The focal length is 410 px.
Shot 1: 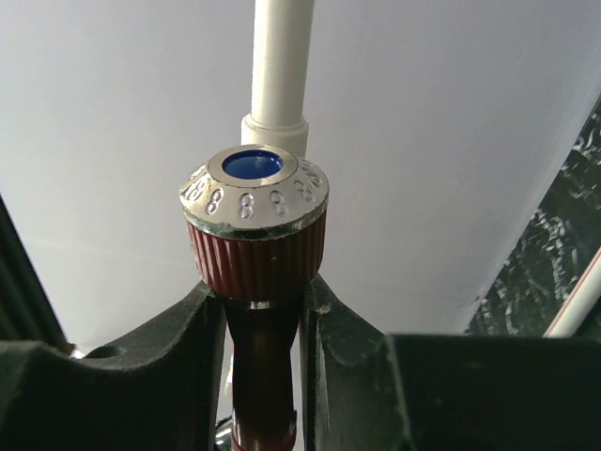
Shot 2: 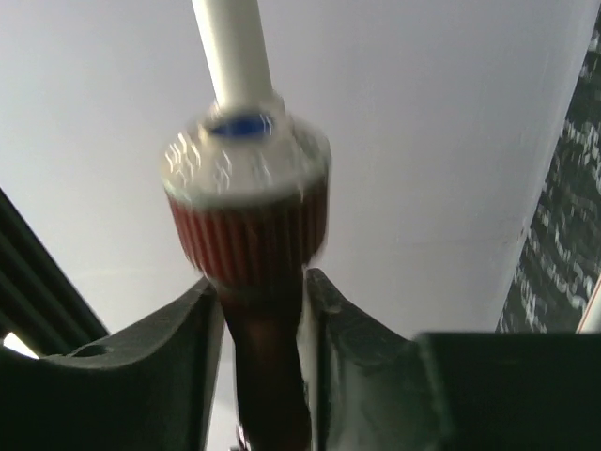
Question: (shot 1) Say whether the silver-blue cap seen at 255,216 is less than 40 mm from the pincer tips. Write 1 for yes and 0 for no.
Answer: 0

